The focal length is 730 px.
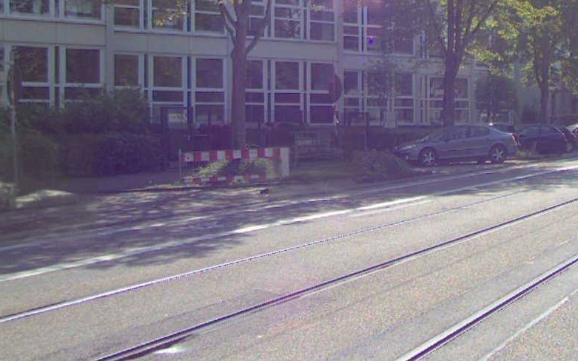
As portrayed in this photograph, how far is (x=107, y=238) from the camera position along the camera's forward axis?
9229 mm

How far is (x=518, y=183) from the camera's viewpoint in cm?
1557

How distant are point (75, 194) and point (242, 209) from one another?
5.00 m

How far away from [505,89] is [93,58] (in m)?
28.1

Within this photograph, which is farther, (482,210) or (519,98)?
(519,98)

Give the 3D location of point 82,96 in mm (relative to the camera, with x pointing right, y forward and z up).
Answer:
(-6866, 24979, 2738)

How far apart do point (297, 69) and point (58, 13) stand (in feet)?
35.5

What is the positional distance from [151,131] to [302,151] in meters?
7.01

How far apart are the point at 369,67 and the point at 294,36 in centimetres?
523

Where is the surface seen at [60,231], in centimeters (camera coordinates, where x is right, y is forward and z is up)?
(-294, 983, -62)

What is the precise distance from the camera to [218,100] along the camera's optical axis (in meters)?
32.1

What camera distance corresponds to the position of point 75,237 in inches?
371

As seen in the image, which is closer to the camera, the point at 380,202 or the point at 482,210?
the point at 482,210

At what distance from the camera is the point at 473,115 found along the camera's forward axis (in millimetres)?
50289

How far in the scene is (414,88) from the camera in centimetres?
4062

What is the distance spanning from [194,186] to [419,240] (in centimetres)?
889

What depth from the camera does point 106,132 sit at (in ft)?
68.1

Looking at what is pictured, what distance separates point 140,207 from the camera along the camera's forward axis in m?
12.3

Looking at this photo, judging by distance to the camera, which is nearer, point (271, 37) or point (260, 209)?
point (260, 209)

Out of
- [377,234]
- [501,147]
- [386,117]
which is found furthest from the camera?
[386,117]

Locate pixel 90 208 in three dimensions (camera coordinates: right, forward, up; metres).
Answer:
(-3.25, 12.45, -0.42)

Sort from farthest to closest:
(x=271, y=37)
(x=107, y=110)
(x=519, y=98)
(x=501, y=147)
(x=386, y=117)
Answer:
(x=519, y=98), (x=386, y=117), (x=271, y=37), (x=501, y=147), (x=107, y=110)

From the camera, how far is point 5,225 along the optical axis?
34.3 feet
